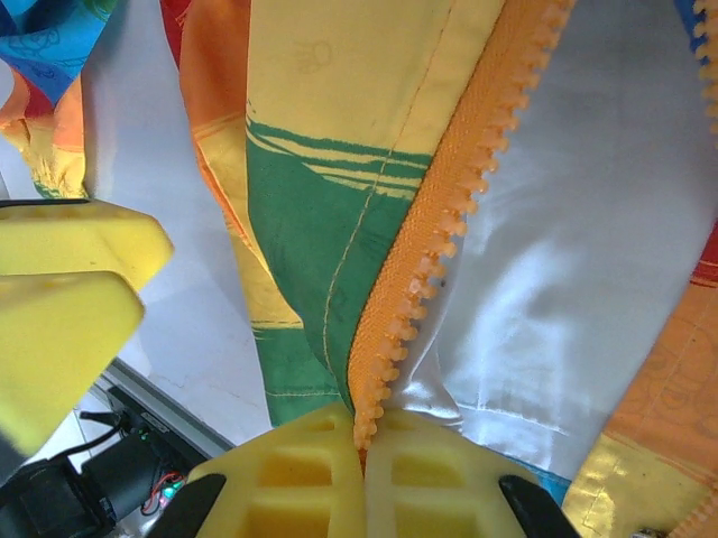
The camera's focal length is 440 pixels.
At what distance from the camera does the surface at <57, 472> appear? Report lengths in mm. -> 363 mm
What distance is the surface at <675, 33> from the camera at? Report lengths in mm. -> 96 mm
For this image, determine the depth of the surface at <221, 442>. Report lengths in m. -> 0.347 m
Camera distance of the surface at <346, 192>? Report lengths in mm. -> 80 mm
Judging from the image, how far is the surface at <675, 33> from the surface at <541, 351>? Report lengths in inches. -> 3.6 in
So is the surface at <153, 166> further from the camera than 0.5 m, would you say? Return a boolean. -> false
